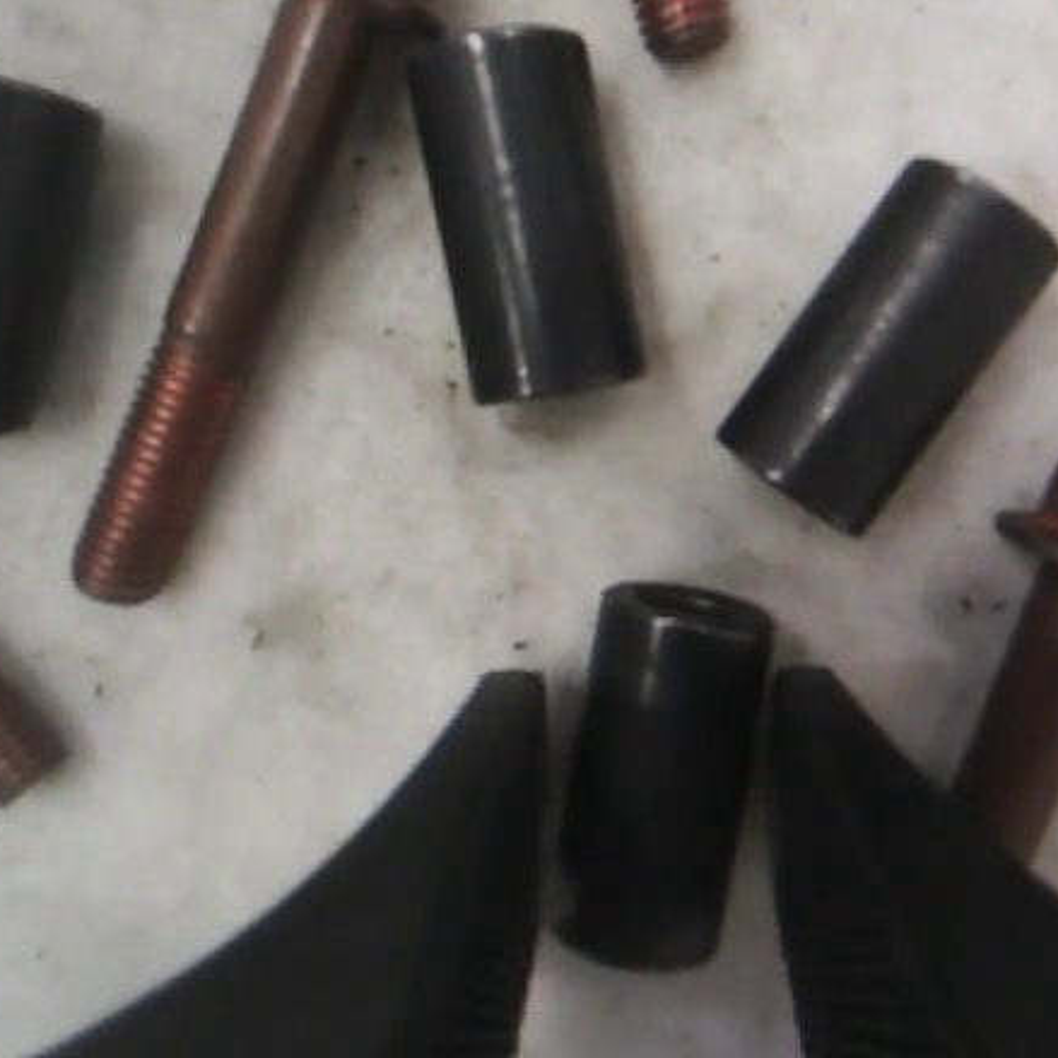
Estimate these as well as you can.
The black sleeve: how wide, in cm?
=> 1.7 centimeters.
length the black sleeve please
Use cm.
=> 3.6 centimeters.
What's the range from the camera to the black sleeve, in cm?
=> 11.0 centimeters.
